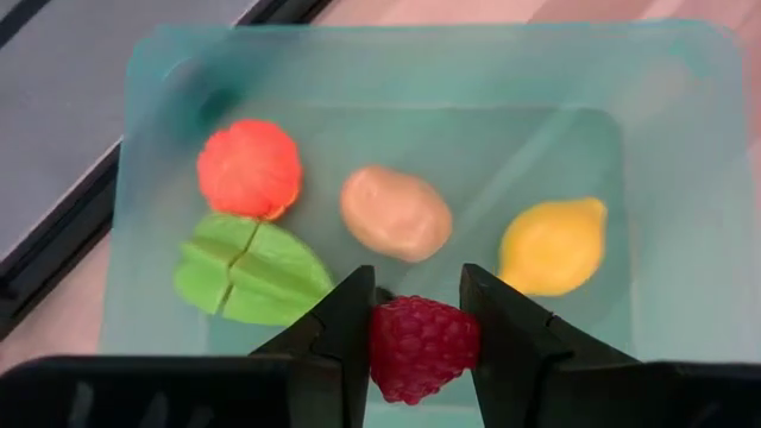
With the gripper opened to 7cm, will the lemon fit between the fingers?
A: Yes
B: No
A
Estimate the distance between the camera and the tan potato.
A: 6.4cm
B: 17.0cm
C: 10.5cm
B
how big is the tan potato lengthwise
A: 2.8cm
B: 5.4cm
B
Any idea how wide the tan potato is?
A: 7.1cm
B: 3.7cm
B
Which of the two, the lemon or the red raspberry, is further from the camera?
A: the lemon
B: the red raspberry
A
